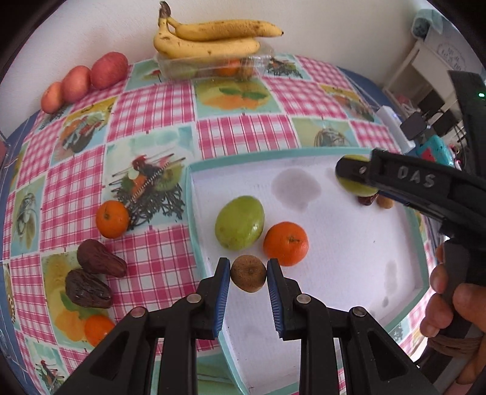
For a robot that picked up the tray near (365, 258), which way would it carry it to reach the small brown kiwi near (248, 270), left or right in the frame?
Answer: left
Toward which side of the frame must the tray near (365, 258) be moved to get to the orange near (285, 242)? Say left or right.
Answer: left
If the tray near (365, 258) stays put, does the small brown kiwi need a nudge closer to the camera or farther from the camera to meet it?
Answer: farther
